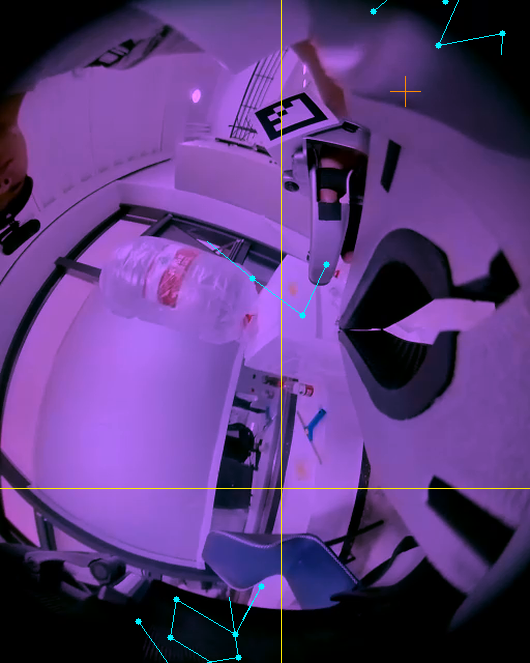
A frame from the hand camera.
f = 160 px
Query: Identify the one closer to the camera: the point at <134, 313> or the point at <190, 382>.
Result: The point at <134, 313>
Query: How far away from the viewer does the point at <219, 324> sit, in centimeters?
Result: 38.6 cm
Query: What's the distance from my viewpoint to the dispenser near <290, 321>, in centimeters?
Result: 34.2 cm
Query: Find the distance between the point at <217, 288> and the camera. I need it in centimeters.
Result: 37.0 cm
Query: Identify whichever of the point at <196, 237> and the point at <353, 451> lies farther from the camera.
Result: The point at <196, 237>
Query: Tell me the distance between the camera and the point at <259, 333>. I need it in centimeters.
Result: 41.7 cm
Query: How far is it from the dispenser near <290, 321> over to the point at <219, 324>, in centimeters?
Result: 17.5 cm
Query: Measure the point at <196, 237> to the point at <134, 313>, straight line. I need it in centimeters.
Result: 137.7 cm
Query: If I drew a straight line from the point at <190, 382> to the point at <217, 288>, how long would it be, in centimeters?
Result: 69.0 cm
